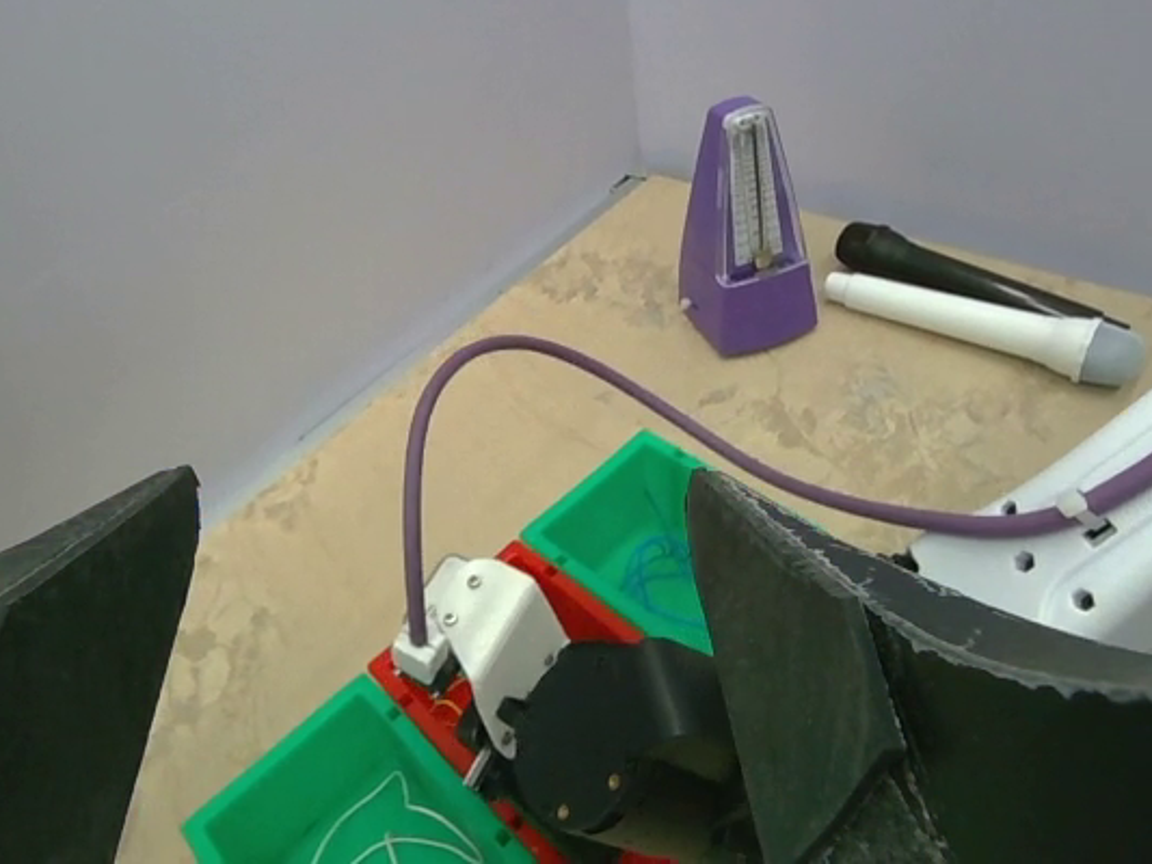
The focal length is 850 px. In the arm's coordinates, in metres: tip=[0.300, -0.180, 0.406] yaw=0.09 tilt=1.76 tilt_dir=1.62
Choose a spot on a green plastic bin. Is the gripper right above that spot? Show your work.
Green plastic bin: at (353, 778)
Spot straight below the gripper: below the picture
Error right in the picture ≈ -0.141 m
Error up in the picture ≈ 0.135 m
Picture right, in the arm's axes = (cos(yaw), sin(yaw)) = (cos(0.09), sin(0.09)) = (0.996, 0.090)
Picture up, in the arm's axes = (-sin(yaw), cos(yaw)) = (-0.090, 0.996)
Move = error right × picture right + error up × picture up = -0.141 × (0.996, 0.090) + 0.135 × (-0.090, 0.996) = (-0.153, 0.122) m
Goal = tip + move = (0.300, -0.180) + (-0.153, 0.122) = (0.147, -0.058) m
Distance to move = √((-0.153)² + 0.122²) = 0.196 m
Lined up (within 0.02 m)? 0.196 ≥ 0.02, so no
